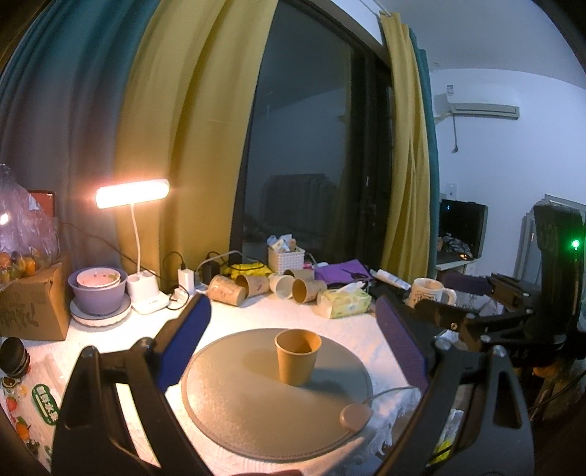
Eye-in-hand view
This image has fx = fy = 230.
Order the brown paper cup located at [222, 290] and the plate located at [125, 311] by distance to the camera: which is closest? the plate
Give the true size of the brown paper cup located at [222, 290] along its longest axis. approximately 10.2 cm
